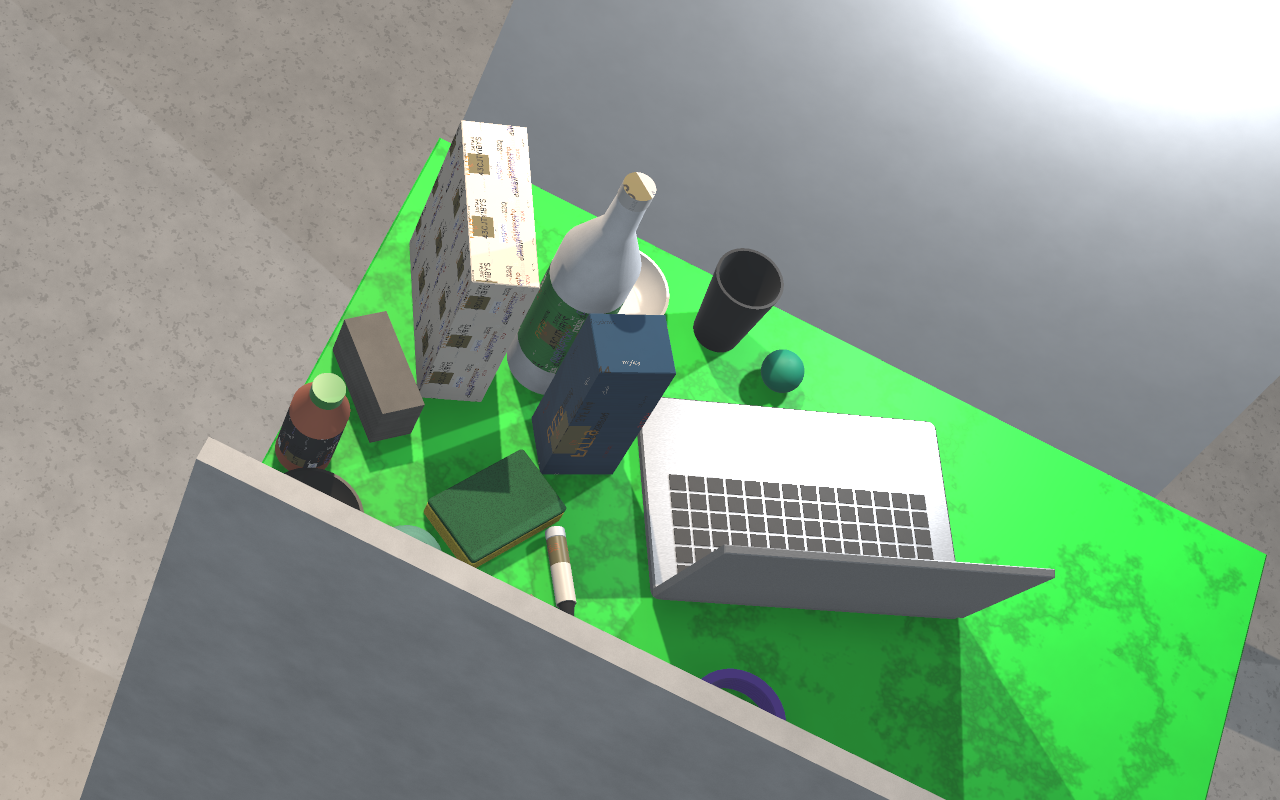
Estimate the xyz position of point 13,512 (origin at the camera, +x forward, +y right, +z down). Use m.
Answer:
(3.112, -0.761, 0.137)

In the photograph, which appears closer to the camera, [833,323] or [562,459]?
[562,459]

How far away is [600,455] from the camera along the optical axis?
7.798 ft

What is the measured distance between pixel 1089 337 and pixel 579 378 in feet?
2.90

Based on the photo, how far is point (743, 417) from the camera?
248.1 cm

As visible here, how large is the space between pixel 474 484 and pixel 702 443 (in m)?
0.24

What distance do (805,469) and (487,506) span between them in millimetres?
332

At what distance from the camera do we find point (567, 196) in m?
3.09

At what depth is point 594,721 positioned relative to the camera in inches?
73.14

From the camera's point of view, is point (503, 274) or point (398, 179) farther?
point (398, 179)

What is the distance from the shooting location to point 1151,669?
2.50 meters

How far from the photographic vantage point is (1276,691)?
11.672ft

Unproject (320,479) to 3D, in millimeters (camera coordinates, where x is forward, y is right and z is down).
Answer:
(2305, -287, 71)

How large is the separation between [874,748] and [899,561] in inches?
8.72

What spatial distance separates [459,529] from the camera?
230.9cm

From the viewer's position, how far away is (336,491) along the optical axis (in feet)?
7.57

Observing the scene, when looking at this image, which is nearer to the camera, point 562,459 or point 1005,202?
point 562,459

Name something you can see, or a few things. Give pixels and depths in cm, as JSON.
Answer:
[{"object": "box", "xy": [473, 261], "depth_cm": 223.5}, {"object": "laptop", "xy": [807, 506], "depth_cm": 245.1}]
